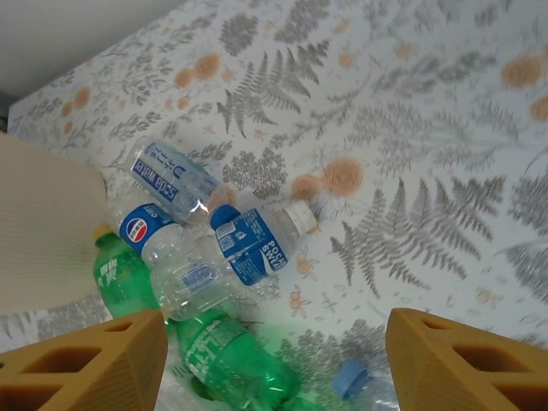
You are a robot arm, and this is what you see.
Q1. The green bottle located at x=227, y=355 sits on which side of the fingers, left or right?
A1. Left.

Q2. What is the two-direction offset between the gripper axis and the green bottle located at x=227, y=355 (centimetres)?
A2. Left by 4.3 centimetres, down by 17.9 centimetres.

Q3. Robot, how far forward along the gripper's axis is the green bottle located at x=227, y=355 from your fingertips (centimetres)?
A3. About 13.9 centimetres.

